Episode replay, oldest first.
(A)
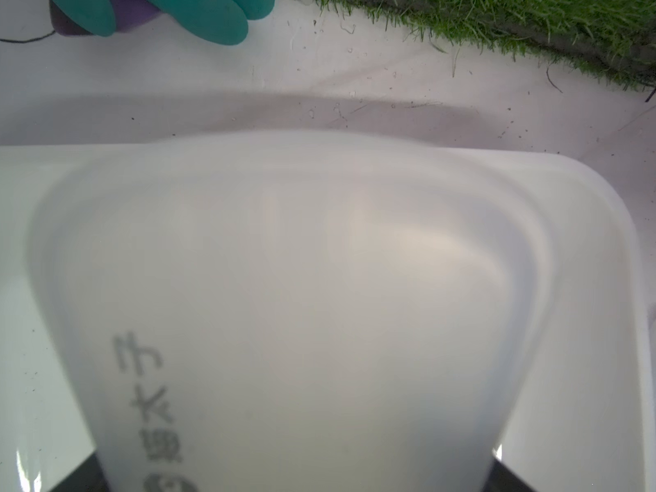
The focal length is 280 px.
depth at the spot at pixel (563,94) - 24.0 centimeters
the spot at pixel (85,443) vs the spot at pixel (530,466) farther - the spot at pixel (530,466)
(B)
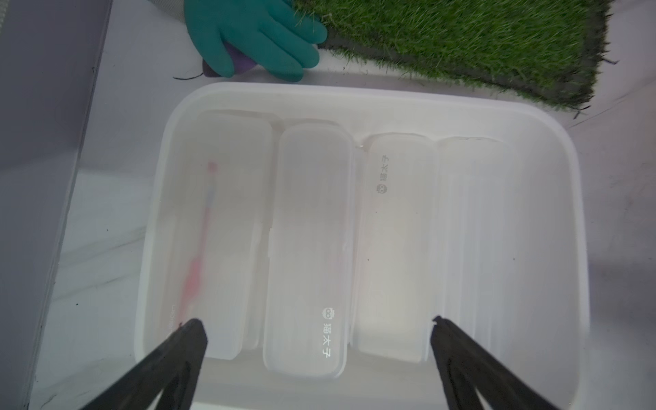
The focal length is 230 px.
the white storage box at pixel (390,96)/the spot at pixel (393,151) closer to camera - the white storage box at pixel (390,96)
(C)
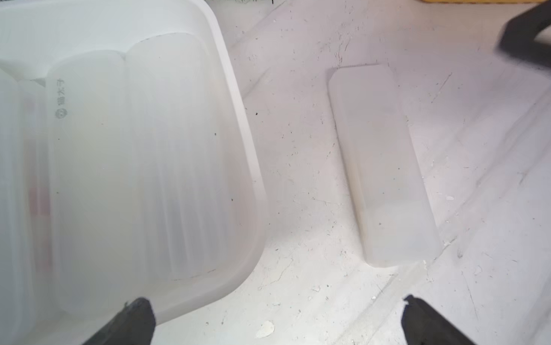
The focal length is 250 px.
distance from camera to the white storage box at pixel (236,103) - 20.0 centimeters
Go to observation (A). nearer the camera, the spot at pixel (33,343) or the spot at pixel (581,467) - the spot at pixel (33,343)
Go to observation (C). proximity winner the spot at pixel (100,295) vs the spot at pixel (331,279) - the spot at pixel (100,295)
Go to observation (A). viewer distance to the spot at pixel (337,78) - 19.9 centimeters
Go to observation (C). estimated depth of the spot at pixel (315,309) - 23.9 centimeters
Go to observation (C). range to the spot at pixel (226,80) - 20.4 centimeters
